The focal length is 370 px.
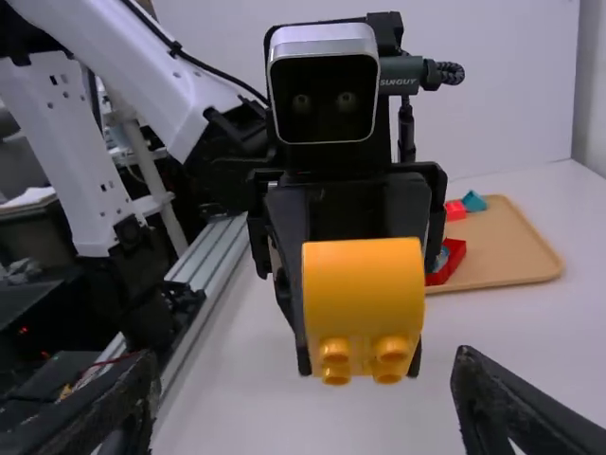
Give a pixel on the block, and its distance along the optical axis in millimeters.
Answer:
(365, 299), 95 millimeters

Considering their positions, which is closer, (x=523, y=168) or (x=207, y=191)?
(x=207, y=191)

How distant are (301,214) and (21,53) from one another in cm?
31.2

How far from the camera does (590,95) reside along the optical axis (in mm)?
694

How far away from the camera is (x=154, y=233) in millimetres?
438

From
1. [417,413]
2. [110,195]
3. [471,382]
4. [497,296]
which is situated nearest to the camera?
[471,382]

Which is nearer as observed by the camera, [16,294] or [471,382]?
[471,382]

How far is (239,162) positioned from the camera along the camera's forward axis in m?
0.26

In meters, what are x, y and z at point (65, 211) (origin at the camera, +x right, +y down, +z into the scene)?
(-0.243, -0.020, 0.375)

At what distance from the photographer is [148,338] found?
0.46 m

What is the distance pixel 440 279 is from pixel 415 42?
47.4cm

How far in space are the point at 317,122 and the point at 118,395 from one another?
0.12m

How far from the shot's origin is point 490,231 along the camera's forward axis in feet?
1.97

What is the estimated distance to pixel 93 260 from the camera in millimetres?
393

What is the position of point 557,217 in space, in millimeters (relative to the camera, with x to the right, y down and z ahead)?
(406, -23, 590)

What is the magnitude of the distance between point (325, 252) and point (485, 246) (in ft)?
1.78

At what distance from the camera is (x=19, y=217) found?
4.089 feet

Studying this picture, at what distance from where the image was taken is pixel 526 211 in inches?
24.71
